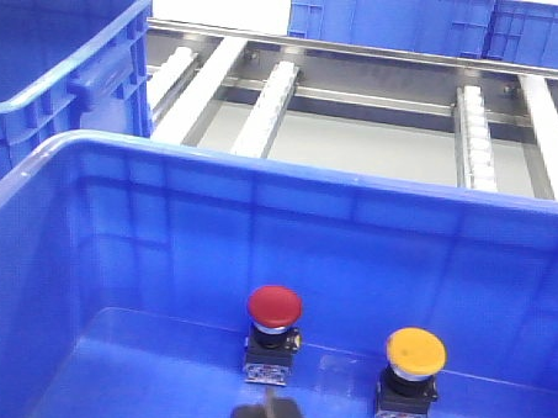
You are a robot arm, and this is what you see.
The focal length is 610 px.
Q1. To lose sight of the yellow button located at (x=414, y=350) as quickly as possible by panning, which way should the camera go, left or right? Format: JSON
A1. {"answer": "left"}

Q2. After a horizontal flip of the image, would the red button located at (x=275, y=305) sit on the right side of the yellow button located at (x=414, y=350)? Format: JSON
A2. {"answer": "yes"}

